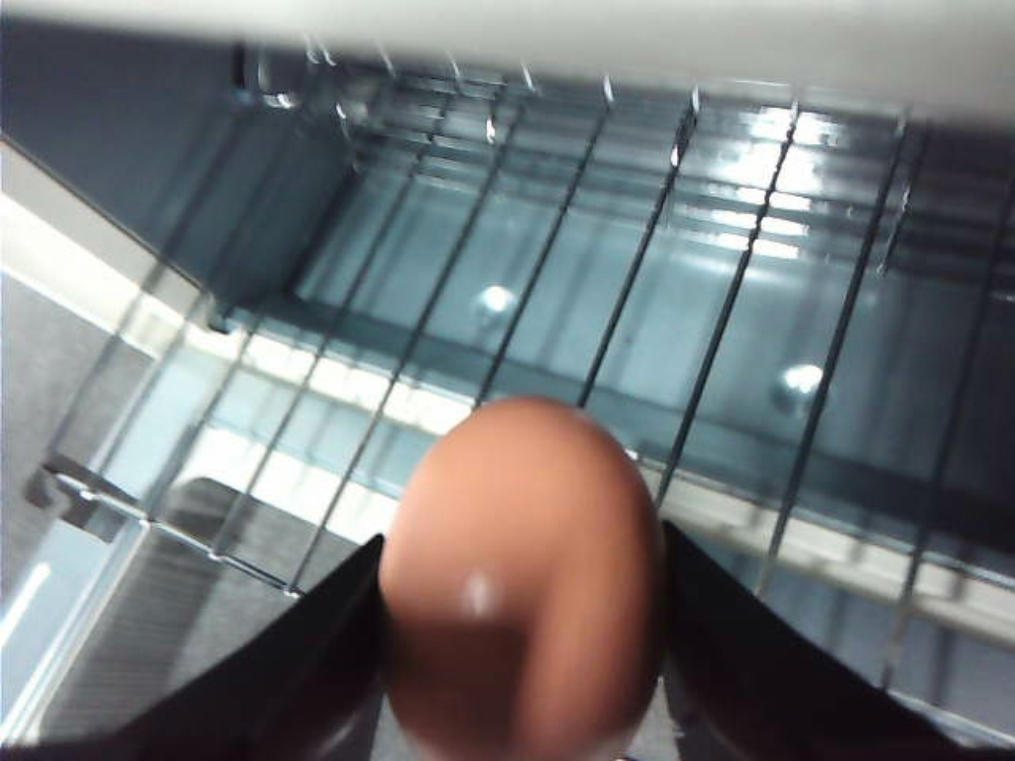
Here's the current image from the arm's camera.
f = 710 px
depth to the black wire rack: 0.206 m
